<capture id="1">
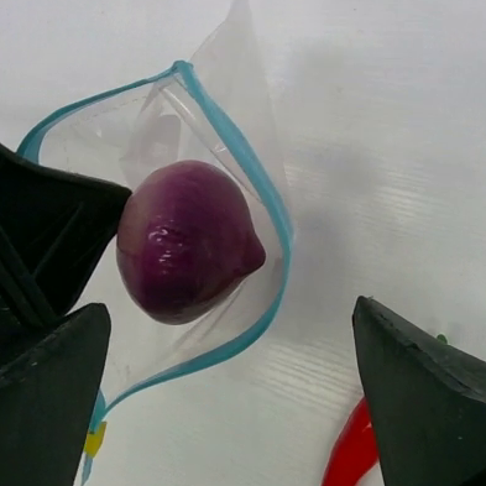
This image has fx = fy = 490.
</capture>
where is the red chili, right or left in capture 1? right
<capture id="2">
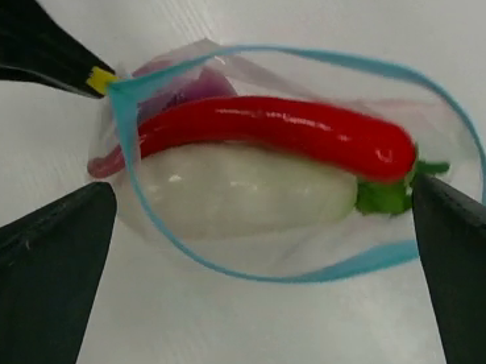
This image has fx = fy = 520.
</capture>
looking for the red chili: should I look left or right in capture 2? right
